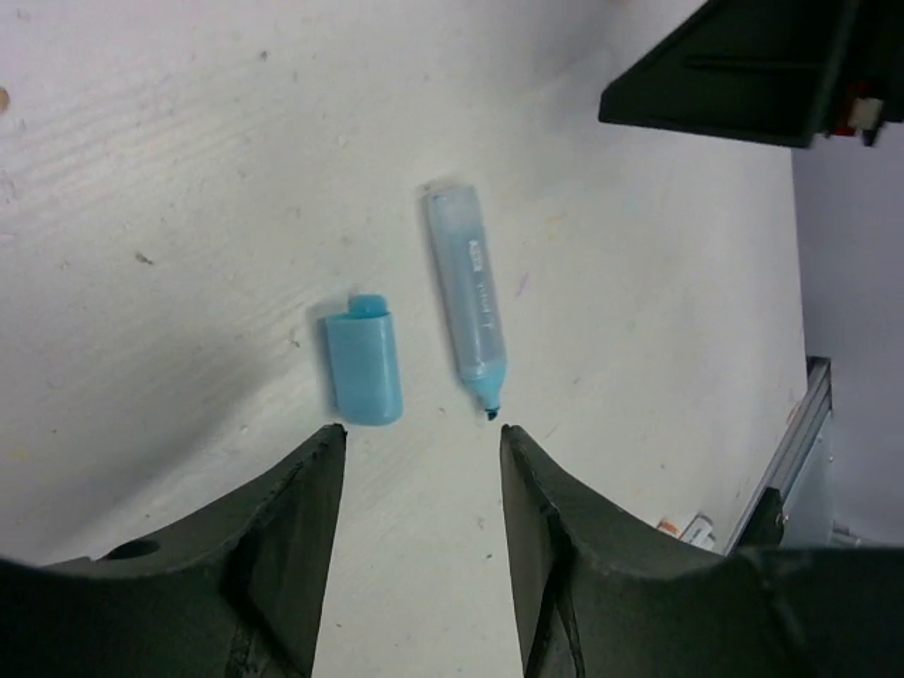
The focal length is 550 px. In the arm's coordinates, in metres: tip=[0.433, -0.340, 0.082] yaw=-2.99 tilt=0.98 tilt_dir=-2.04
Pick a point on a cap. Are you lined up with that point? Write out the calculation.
Cap: pixel (363, 365)
Going straight down, the gripper lands at: (318, 398)
Gap right in the picture ≈ 0.009 m
Gap up in the picture ≈ 0.013 m
Picture right, in the arm's axes = (cos(yaw), sin(yaw)) = (cos(-2.99), sin(-2.99)) = (-0.989, -0.151)
Picture up, in the arm's axes = (-sin(yaw), cos(yaw)) = (0.151, -0.989)
Move = gap right · picture right + gap up · picture up = 0.009 · (-0.989, -0.151) + 0.013 · (0.151, -0.989) = (-0.007, -0.014) m
Target = tip + move = (0.433, -0.340) + (-0.007, -0.014) = (0.426, -0.354) m
Length of the move = √((-0.007)² + (-0.014)²) = 0.016 m
Lined up (within 0.02 m)? 0.016 < 0.02, so yes
